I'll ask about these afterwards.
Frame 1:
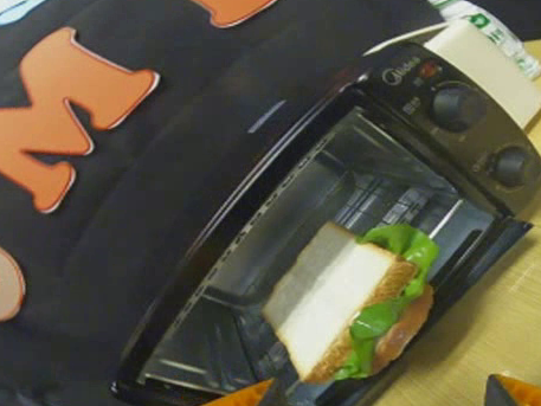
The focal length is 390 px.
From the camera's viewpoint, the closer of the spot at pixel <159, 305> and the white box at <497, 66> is the spot at pixel <159, 305>.
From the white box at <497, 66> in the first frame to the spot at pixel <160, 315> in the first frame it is 389 mm.
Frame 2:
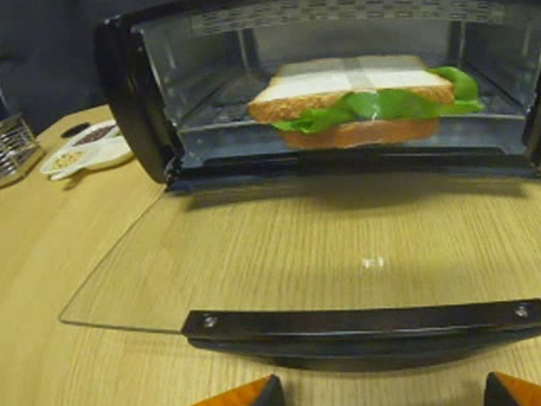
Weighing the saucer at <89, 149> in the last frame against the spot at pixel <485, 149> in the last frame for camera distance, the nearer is the spot at pixel <485, 149> in the last frame.
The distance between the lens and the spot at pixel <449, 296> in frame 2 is 203 mm.
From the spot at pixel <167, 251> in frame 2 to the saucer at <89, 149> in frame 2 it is 302 mm.
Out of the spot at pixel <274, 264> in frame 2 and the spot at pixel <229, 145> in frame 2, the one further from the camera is the spot at pixel <229, 145> in frame 2.
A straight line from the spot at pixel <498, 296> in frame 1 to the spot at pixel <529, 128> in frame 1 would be 210 mm long.
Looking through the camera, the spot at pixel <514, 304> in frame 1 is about 217 mm away.
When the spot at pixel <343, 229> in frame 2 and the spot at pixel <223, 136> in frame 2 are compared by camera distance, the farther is the spot at pixel <223, 136> in frame 2.
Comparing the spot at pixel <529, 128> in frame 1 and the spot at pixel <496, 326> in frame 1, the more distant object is the spot at pixel <529, 128> in frame 1.
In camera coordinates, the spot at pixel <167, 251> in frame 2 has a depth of 293 mm.
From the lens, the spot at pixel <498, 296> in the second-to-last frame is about 234 mm away.
